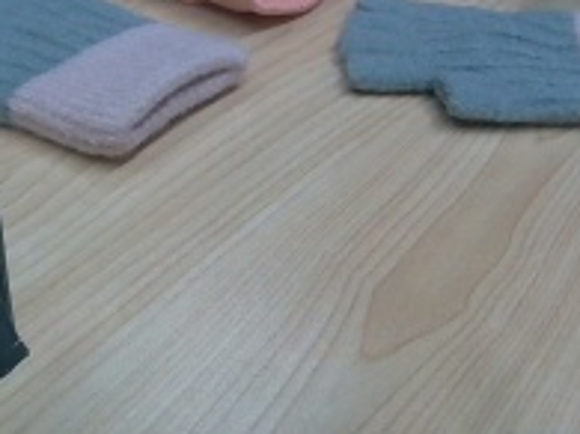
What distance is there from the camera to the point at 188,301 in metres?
0.17

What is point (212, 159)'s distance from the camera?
8.80 inches

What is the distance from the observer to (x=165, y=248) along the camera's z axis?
188 millimetres

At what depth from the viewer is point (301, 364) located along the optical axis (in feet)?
0.52

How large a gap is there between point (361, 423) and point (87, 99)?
14.4cm

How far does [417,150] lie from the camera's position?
9.22 inches

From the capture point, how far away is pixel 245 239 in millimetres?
192

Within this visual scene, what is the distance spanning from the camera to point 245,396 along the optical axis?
0.15m

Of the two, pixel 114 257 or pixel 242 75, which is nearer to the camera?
pixel 114 257

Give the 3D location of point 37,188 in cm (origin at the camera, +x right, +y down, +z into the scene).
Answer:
(-8.2, -0.9, 20.5)

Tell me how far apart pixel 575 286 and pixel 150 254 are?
0.395 ft

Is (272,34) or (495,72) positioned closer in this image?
(495,72)

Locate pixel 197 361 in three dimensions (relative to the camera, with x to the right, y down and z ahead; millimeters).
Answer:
(-23, 35, 157)

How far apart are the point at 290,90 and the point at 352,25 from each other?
5.7cm

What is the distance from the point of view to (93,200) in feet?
0.67

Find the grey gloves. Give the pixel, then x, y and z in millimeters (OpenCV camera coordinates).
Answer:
(52, 69), at (-89, -55, 237)

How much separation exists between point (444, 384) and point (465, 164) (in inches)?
3.77

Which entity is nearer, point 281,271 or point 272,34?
point 281,271
